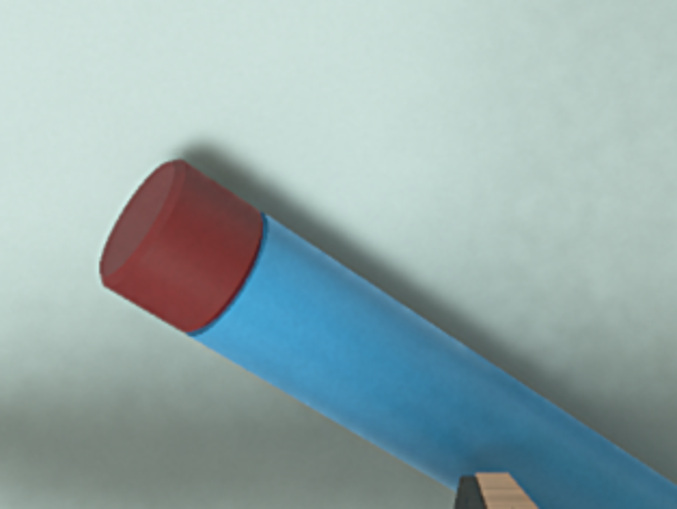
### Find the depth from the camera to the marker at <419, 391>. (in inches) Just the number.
5

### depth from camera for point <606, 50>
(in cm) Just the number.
13

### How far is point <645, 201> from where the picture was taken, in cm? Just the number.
14

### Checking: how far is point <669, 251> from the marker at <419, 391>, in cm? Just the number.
4

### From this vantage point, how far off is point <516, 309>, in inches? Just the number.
6

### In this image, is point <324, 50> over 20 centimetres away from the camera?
No

